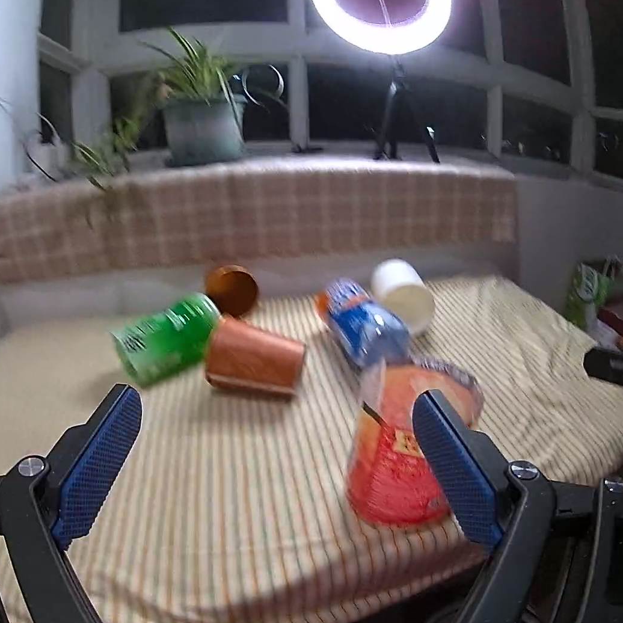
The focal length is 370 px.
Prompt: Quick one: is the copper cup at pixel 246,356 under 30mm wide? (Y/N)
Response: N.

Prompt: Does the width of the green cup at pixel 169,340 exceed 40mm? (Y/N)
Response: Y.

Prompt: How long do you think the copper cup at pixel 246,356 is?
Response: About 87mm.

Prompt: Given the copper cup at pixel 246,356 and the white cup at pixel 400,288, return the one farther from the camera.
Response: The white cup.

